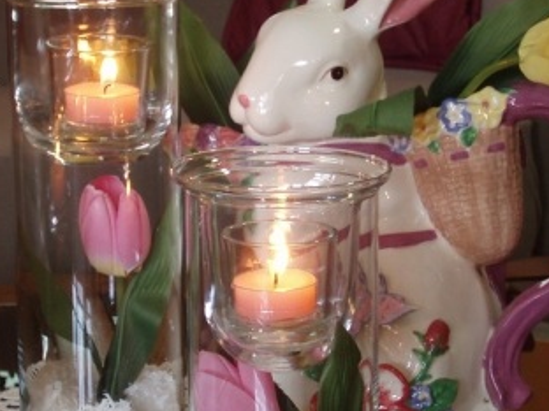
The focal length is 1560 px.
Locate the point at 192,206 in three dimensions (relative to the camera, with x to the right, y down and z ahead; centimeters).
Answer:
(-4, 0, 67)

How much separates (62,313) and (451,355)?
0.67ft

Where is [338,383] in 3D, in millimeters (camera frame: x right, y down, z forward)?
(28, 77, 667)

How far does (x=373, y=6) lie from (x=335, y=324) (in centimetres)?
22

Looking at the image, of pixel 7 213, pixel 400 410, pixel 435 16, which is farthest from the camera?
pixel 435 16

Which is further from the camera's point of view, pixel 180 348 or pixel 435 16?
pixel 435 16

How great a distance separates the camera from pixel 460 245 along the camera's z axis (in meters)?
0.82

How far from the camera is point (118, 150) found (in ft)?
2.49

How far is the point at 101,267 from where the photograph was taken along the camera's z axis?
77 cm

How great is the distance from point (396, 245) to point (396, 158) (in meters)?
0.05

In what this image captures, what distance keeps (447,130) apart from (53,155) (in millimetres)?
199

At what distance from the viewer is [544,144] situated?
1.95m

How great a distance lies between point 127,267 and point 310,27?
0.54 ft

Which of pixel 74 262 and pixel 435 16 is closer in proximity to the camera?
pixel 74 262

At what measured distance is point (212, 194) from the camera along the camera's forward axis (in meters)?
0.65

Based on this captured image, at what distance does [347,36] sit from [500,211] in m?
0.12

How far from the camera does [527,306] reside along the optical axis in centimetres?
81

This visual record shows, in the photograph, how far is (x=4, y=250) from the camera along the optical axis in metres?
1.77

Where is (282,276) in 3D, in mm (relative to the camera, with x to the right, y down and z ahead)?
(3, 30, 656)

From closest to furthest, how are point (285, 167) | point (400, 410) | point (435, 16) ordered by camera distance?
point (285, 167) → point (400, 410) → point (435, 16)

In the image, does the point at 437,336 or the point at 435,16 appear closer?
the point at 437,336

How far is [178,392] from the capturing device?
78cm

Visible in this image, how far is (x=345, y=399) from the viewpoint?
67cm
